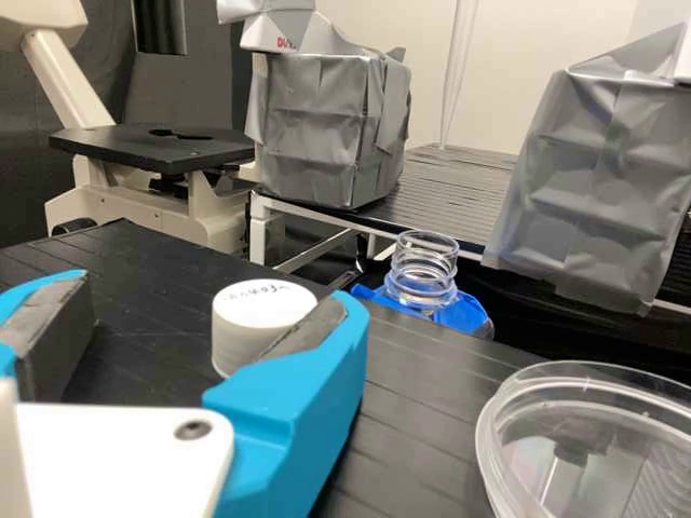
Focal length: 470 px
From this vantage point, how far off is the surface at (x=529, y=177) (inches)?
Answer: 10.8
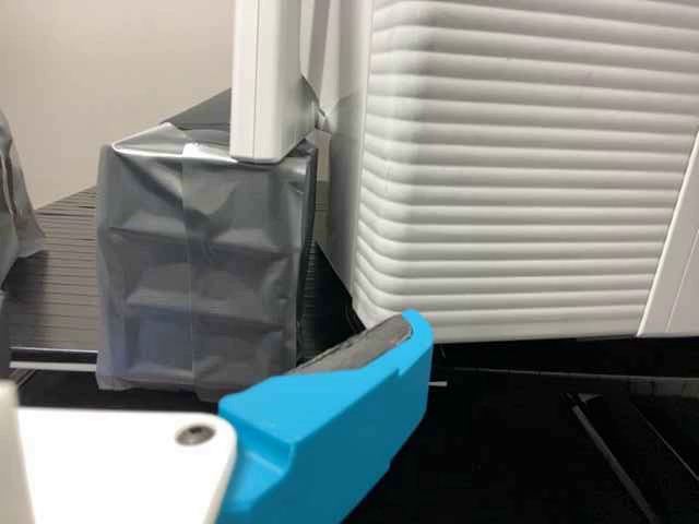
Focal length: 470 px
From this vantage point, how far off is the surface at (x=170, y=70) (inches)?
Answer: 34.4
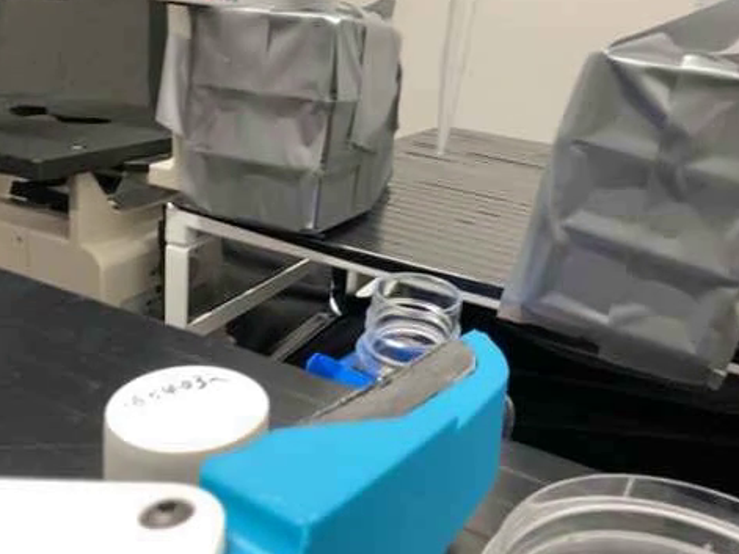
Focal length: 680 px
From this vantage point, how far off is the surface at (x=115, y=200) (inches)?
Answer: 17.9
